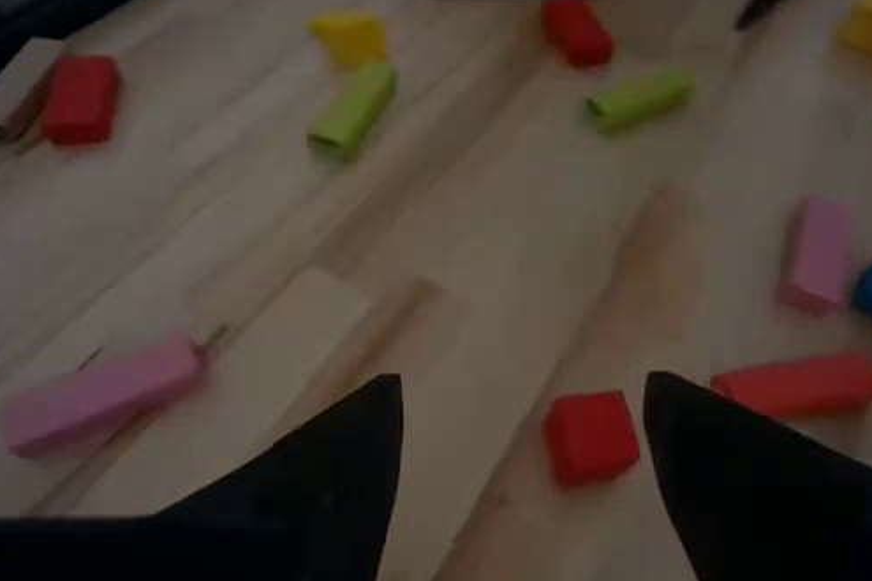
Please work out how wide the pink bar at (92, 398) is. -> ~2.8 cm
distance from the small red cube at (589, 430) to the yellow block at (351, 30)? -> ~29.5 cm
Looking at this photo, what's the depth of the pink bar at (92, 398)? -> ~24.0 cm
